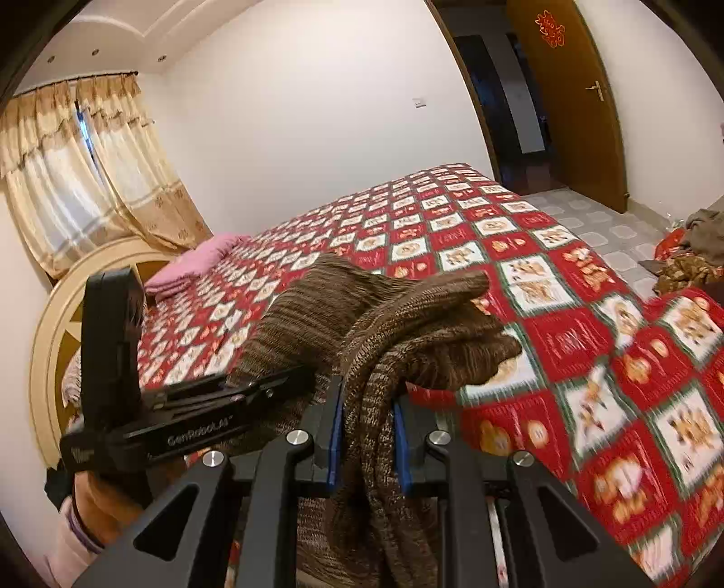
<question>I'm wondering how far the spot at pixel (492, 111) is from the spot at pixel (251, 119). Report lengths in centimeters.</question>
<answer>Roughly 304.0 centimeters</answer>
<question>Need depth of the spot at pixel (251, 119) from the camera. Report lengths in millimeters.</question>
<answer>Roughly 1755 millimeters</answer>
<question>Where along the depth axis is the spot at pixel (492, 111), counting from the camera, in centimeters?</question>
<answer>Roughly 273.2 centimeters</answer>
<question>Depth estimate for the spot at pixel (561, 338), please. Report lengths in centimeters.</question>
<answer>Roughly 25.0 centimeters</answer>
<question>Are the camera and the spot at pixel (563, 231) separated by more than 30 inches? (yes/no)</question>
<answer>No</answer>
